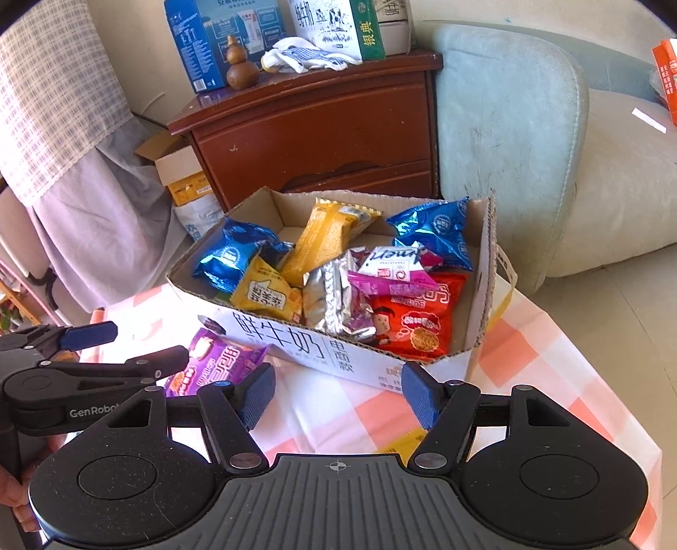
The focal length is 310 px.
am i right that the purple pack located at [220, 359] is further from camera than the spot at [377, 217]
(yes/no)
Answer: No
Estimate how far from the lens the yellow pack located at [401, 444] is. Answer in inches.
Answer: About 8.4 inches
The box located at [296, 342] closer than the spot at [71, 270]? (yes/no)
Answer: Yes
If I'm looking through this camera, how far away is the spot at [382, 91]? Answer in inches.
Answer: About 18.2 inches
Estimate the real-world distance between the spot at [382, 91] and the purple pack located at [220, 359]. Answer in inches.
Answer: About 19.2 inches
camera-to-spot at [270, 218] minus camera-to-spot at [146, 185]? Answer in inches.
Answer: About -7.8 inches
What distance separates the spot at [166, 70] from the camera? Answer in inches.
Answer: About 24.6 inches
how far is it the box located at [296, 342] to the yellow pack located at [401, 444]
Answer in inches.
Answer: About 4.4 inches
